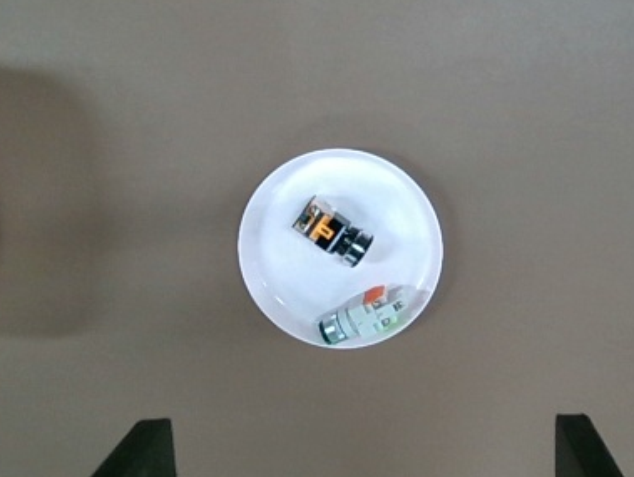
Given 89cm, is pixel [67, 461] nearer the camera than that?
yes

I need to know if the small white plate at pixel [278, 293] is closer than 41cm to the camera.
no

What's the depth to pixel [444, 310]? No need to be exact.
60cm

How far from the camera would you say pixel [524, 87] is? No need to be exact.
55cm

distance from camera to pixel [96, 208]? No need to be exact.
64cm

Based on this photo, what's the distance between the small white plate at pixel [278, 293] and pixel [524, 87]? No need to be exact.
29cm

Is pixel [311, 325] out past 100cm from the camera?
no

